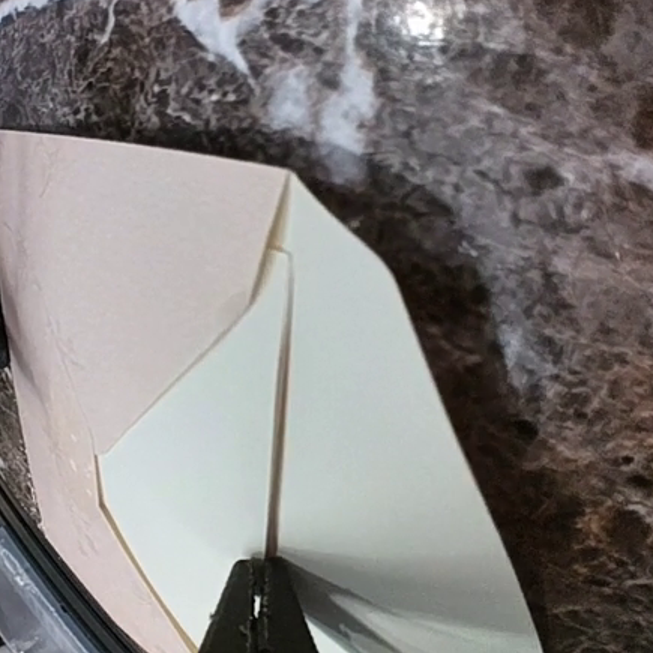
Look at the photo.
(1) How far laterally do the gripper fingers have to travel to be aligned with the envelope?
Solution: left 5 mm
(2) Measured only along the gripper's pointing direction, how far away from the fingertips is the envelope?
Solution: 8 mm
